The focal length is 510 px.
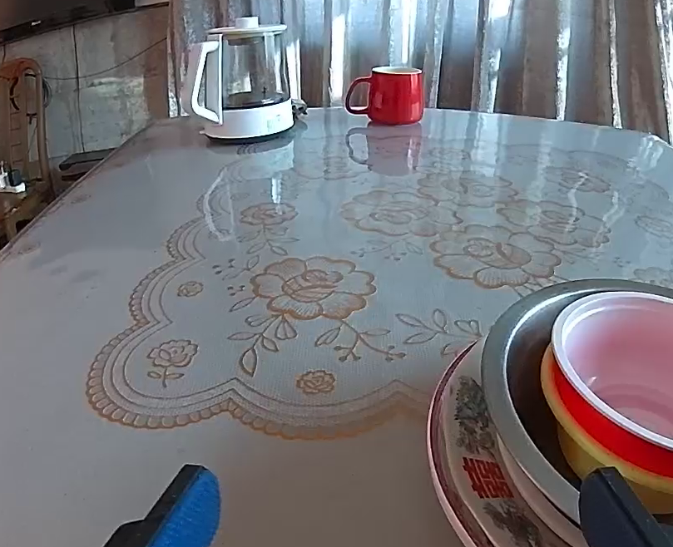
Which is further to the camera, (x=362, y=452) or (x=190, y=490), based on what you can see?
(x=362, y=452)

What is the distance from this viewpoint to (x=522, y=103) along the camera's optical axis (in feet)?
5.975

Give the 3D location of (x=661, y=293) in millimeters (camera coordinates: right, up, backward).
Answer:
(170, -7, -230)

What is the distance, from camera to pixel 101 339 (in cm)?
32.5

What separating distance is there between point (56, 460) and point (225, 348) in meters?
0.126

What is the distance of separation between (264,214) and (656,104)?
167.5cm

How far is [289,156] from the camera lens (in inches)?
25.35

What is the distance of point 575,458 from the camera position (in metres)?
0.164

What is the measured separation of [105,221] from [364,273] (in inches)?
11.46

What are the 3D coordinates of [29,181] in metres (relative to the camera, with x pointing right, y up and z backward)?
(-1.381, 0.441, -1.973)

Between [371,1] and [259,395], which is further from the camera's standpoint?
[371,1]

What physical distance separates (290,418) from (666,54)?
1.910m

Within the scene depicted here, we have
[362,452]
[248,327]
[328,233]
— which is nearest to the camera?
[362,452]

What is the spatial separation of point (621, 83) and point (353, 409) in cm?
182.3

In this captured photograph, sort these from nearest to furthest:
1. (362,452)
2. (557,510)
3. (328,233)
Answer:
(557,510) < (362,452) < (328,233)

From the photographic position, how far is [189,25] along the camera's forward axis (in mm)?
1737

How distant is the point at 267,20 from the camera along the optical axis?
1.768 m

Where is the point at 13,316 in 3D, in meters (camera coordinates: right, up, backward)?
(-0.264, -0.027, -0.355)

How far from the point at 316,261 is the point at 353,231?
0.062 metres

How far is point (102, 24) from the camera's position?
1805 millimetres

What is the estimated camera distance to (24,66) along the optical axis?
5.991 ft

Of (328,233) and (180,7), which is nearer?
(328,233)

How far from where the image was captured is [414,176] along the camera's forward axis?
1.896ft
